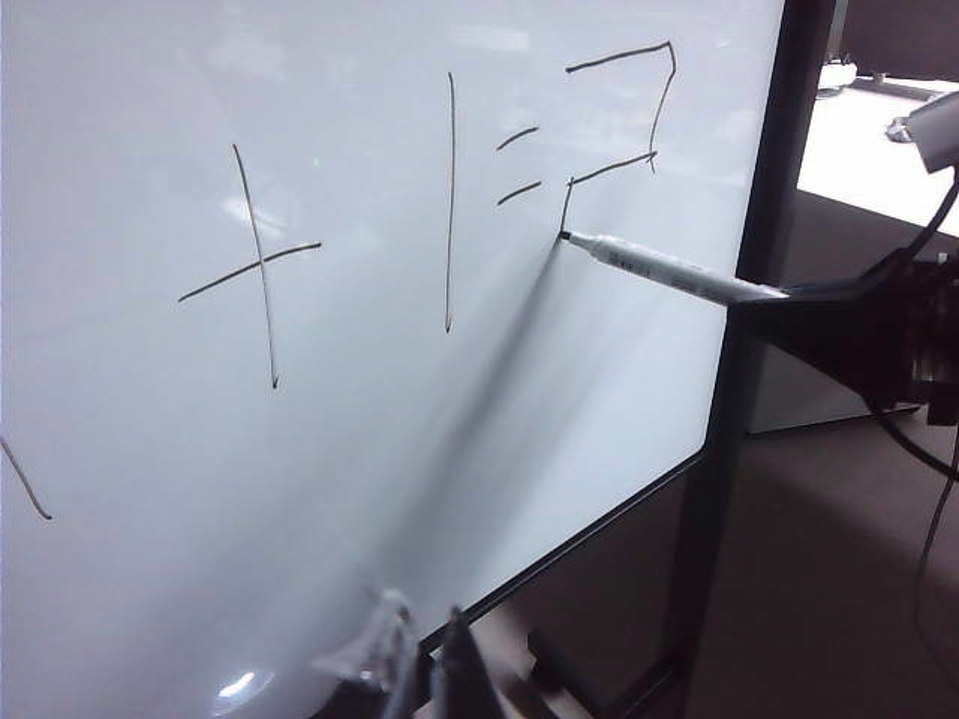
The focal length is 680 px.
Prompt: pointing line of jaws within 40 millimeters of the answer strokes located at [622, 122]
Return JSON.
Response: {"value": false}

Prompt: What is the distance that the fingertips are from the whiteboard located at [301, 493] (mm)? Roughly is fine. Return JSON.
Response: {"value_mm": 263}

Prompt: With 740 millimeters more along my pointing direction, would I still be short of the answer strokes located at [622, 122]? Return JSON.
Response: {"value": false}

